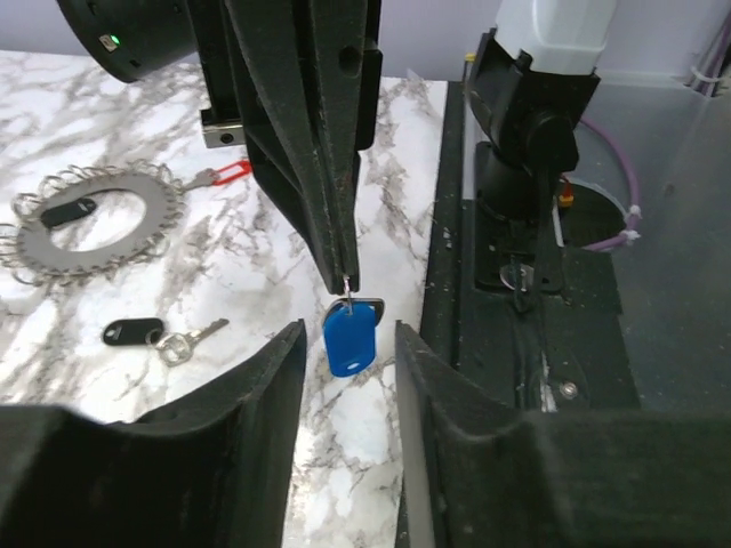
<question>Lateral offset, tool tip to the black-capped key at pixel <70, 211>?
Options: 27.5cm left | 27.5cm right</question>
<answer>27.5cm left</answer>
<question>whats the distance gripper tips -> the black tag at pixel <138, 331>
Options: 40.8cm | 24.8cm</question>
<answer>24.8cm</answer>
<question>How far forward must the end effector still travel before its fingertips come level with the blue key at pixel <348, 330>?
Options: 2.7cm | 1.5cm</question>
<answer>1.5cm</answer>
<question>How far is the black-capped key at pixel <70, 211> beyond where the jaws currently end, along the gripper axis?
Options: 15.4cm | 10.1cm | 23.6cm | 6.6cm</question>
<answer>23.6cm</answer>
